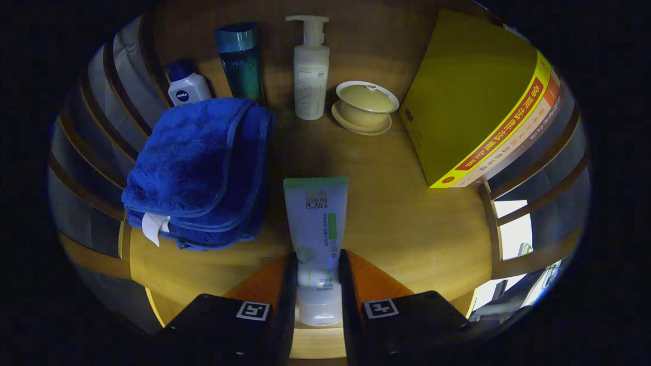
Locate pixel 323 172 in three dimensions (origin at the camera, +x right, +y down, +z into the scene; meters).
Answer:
(-0.003, -0.014, 0.225)

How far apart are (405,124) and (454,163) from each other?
138 millimetres

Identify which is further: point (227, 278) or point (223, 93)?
point (223, 93)

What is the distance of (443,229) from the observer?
0.201 metres

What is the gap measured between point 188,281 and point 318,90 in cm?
31.8

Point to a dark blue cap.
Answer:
[180,69]

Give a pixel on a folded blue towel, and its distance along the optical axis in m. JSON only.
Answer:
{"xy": [198, 172], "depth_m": 0.136}

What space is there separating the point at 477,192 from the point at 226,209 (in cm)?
34.9

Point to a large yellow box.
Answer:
(474, 99)

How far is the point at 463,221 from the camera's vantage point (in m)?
0.208

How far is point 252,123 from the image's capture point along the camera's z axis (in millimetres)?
161

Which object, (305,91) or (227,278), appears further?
(305,91)

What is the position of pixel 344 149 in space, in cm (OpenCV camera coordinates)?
(2.6, -5.1, 24.6)

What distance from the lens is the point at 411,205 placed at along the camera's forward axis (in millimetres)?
214

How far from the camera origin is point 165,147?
0.441 feet

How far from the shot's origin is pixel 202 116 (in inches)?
5.80

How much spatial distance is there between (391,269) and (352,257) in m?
0.081

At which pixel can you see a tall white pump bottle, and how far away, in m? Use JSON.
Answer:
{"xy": [311, 69], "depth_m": 0.186}

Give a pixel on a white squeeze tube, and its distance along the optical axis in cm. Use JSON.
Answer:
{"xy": [316, 237], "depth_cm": 11.8}

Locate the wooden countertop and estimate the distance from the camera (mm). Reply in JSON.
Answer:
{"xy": [405, 225], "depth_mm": 201}

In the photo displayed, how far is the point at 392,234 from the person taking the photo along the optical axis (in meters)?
0.194

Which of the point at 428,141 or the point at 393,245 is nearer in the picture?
the point at 393,245

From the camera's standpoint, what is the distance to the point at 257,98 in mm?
239
